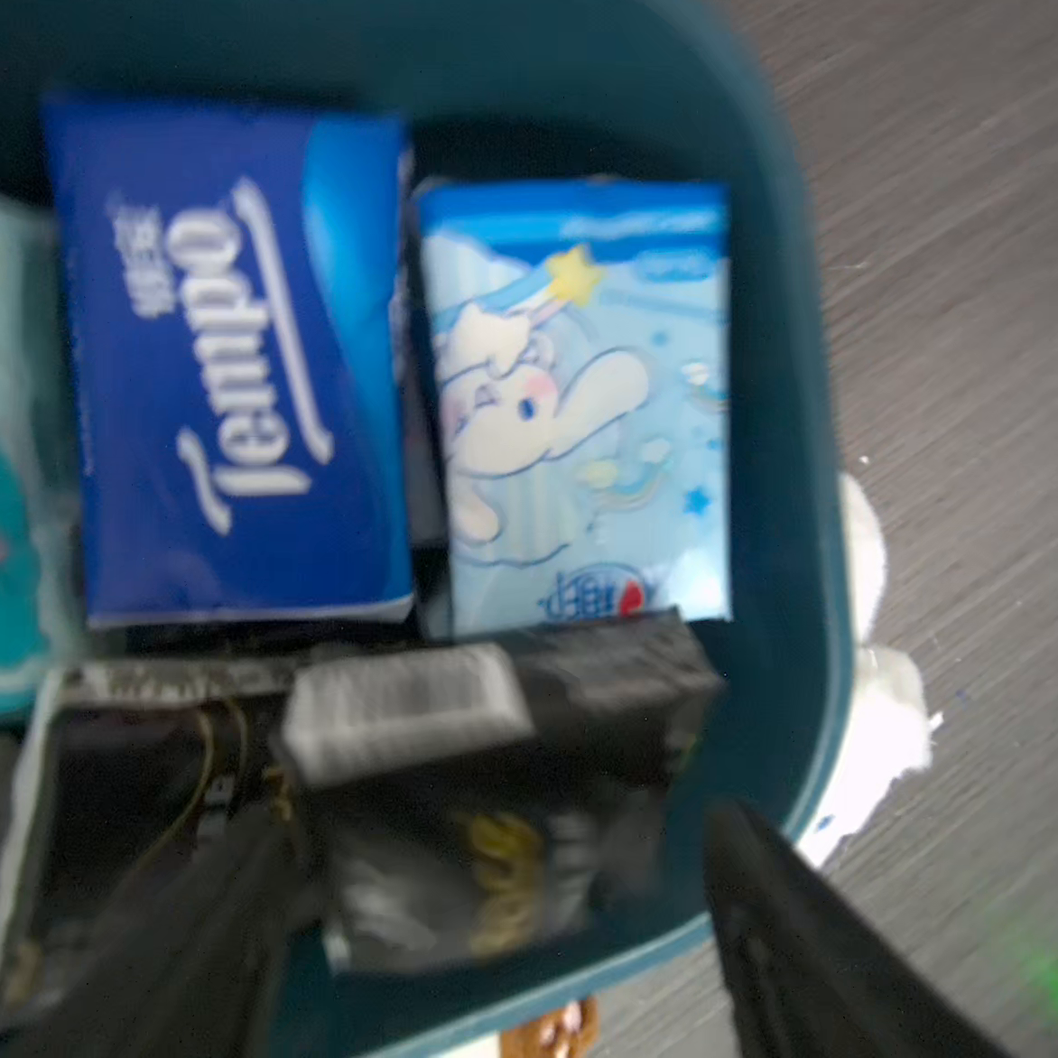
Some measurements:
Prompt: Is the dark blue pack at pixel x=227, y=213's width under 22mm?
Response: no

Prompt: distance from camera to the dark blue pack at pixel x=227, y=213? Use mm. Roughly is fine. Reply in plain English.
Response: Looking through the camera, the dark blue pack at pixel x=227, y=213 is about 88mm away.

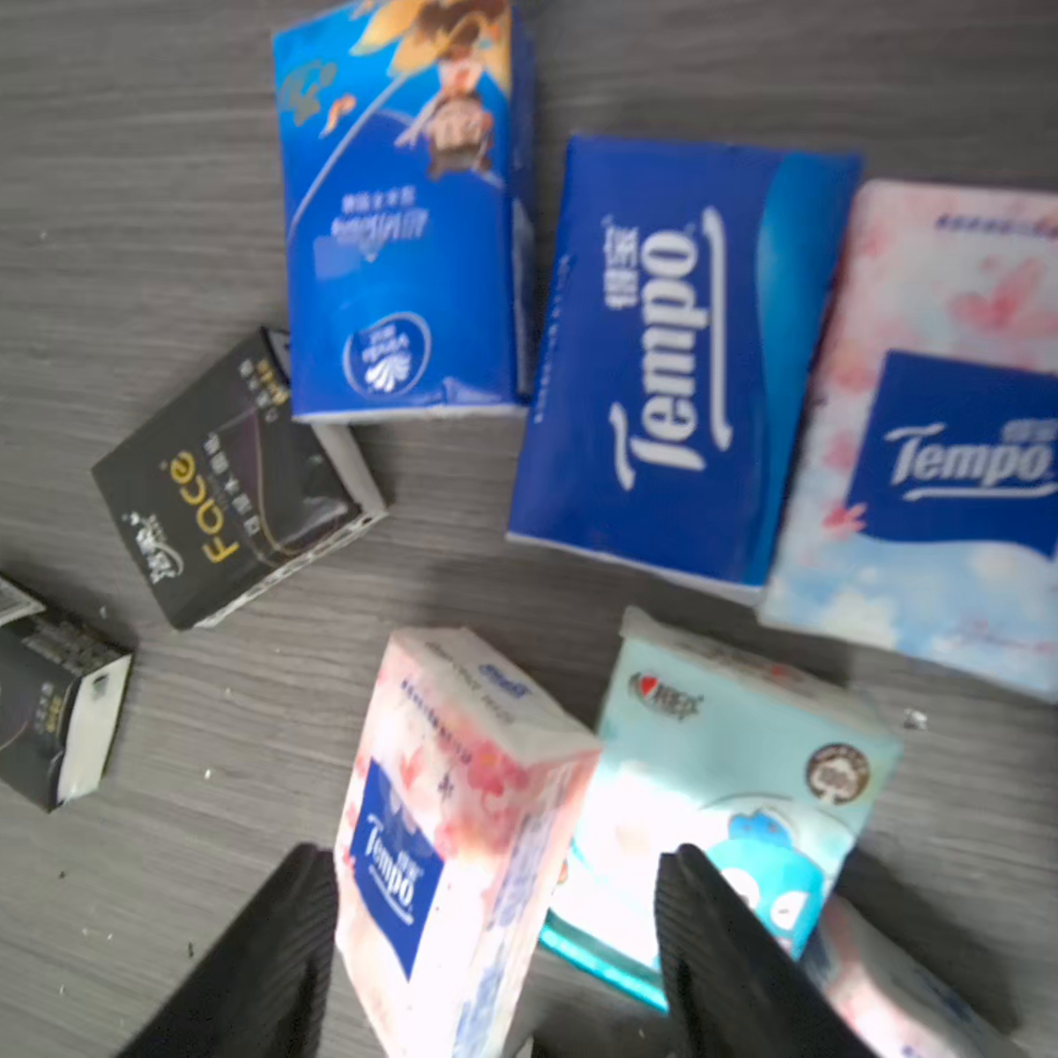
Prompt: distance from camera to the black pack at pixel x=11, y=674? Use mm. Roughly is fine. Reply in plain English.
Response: Looking through the camera, the black pack at pixel x=11, y=674 is about 169mm away.

